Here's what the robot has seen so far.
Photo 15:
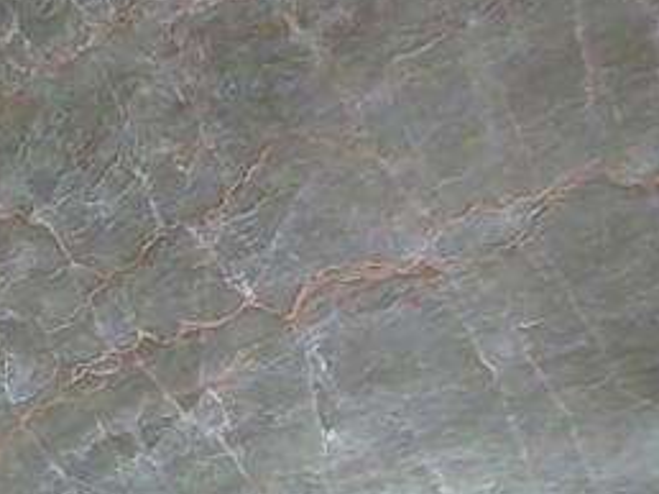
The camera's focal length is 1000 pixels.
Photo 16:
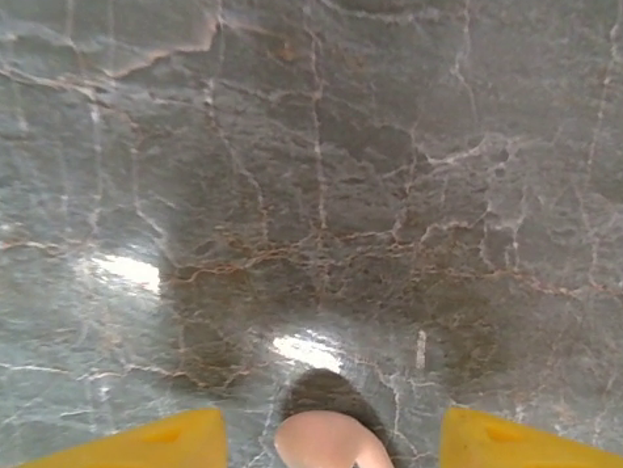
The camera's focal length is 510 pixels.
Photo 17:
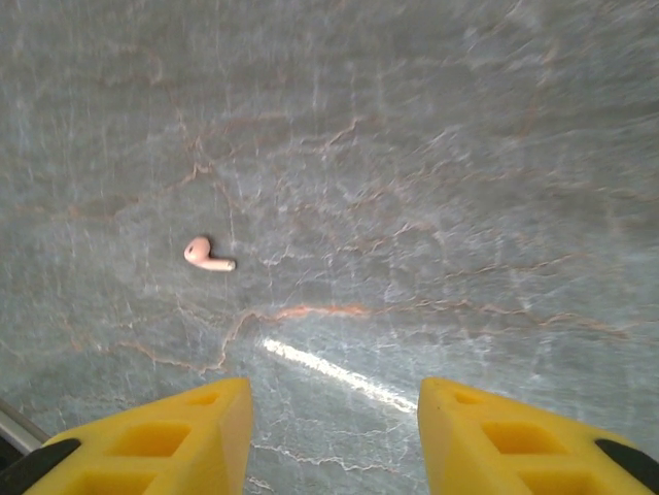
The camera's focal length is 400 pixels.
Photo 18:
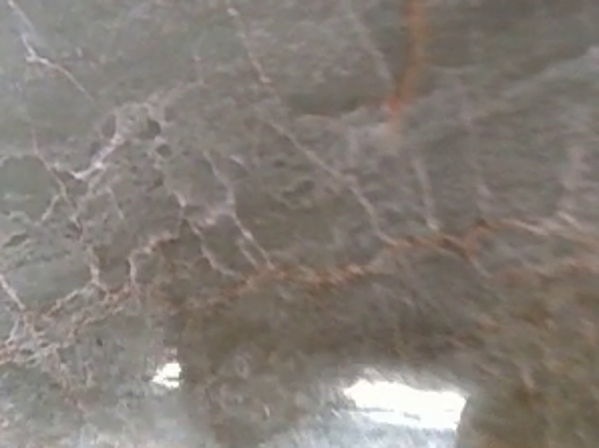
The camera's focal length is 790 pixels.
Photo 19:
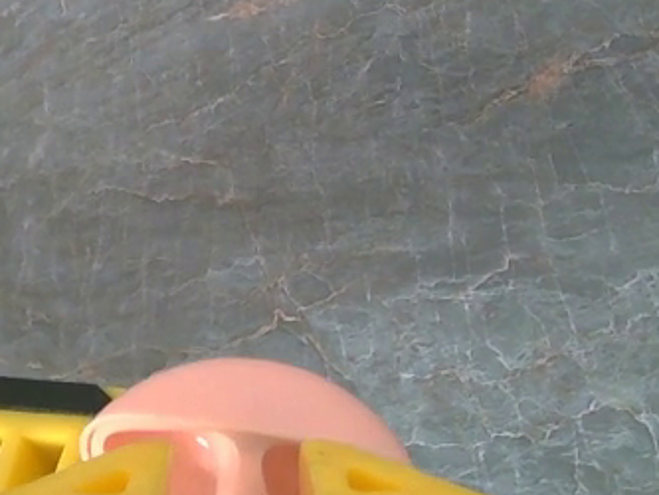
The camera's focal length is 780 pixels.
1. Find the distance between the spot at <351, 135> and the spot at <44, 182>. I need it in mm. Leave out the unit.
210
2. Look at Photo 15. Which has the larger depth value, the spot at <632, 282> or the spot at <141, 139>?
spot at <141, 139>
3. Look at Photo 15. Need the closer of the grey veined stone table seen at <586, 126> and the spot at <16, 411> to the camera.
grey veined stone table seen at <586, 126>
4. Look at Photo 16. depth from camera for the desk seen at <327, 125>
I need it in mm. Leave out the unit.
82
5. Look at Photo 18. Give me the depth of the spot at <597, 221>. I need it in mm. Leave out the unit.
83
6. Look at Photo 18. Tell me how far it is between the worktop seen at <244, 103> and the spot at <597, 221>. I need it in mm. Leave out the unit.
40
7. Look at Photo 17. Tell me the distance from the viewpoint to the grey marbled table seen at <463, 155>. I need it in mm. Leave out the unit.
182
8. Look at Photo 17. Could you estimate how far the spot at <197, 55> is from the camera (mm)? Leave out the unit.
243
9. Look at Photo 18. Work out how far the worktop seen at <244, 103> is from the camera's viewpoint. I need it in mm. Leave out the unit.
87
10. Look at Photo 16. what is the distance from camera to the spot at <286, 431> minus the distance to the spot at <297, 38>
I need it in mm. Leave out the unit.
25
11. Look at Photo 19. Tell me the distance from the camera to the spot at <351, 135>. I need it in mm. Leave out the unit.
351
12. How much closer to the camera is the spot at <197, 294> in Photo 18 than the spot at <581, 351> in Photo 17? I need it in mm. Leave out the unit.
71
